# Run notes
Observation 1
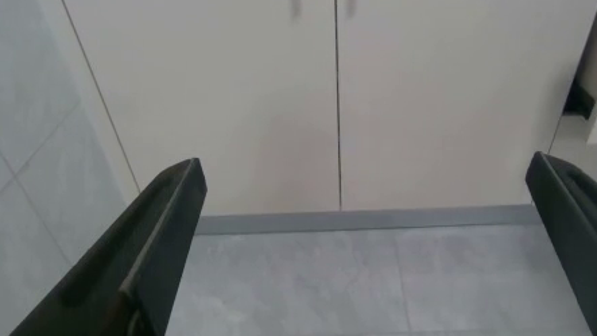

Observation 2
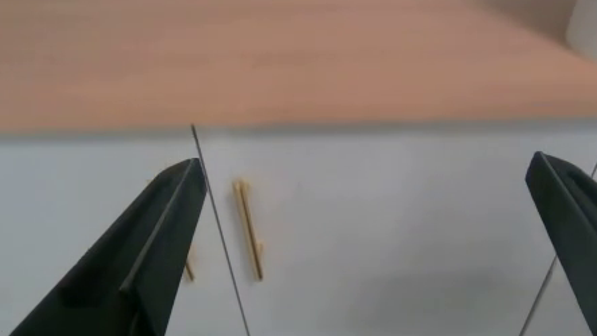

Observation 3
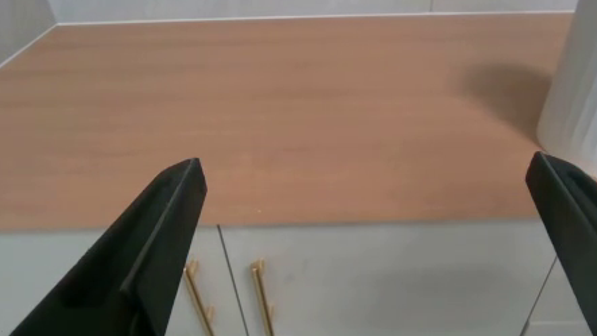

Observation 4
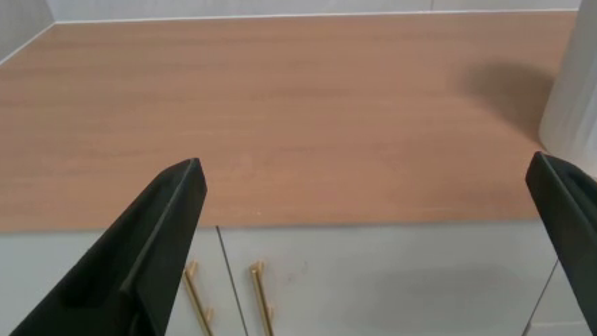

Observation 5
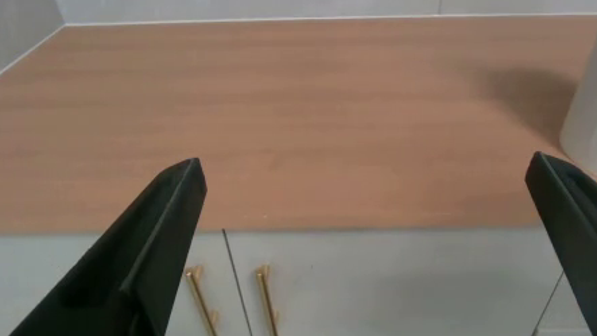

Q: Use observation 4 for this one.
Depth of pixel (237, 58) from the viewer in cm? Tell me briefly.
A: Close to 74.8 centimeters.
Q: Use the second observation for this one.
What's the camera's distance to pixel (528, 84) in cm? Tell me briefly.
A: 37.5 centimeters or so.
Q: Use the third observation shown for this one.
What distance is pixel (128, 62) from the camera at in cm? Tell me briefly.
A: 76.2 centimeters.
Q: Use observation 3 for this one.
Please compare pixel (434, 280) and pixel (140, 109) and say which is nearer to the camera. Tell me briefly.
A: Pixel (434, 280), I think.
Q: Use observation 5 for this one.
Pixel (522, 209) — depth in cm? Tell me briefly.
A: Roughly 41.5 centimeters.
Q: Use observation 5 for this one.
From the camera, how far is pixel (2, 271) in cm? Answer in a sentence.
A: The depth is 49.8 centimeters.
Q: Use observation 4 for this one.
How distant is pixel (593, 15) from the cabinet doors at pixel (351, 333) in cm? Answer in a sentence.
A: My estimate is 47.0 centimeters.
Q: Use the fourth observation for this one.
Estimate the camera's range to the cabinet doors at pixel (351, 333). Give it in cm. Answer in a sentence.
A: I'd say 59.1 centimeters.
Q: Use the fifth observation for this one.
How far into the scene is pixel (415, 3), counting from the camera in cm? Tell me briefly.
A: About 88.0 centimeters.
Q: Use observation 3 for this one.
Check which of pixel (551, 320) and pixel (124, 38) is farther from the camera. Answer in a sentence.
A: Pixel (124, 38) is the more distant one.
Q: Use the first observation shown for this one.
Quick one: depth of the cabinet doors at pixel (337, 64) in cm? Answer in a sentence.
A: The camera is 71.3 centimeters from the cabinet doors at pixel (337, 64).
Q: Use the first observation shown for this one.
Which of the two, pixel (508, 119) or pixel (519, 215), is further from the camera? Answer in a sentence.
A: It's pixel (519, 215).
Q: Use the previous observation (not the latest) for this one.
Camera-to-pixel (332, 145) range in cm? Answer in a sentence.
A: The camera is 52.1 centimeters from pixel (332, 145).
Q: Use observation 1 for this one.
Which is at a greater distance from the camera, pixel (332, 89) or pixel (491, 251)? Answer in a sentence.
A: Pixel (491, 251) is farther.
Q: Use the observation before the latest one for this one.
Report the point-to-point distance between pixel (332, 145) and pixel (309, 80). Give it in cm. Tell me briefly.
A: Straight line: 18.1 centimeters.
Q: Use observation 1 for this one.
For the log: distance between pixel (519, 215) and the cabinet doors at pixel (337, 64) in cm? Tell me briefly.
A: Roughly 58.8 centimeters in a straight line.
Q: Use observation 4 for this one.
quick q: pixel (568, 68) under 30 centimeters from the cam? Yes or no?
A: no
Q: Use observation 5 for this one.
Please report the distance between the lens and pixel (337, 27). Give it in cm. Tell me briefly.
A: Maybe 86.1 centimeters.
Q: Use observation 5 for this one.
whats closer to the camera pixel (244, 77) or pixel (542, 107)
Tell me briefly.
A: Going with pixel (542, 107).
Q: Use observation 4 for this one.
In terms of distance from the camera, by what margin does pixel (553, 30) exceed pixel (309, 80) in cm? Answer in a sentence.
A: My estimate is 12.9 centimeters.
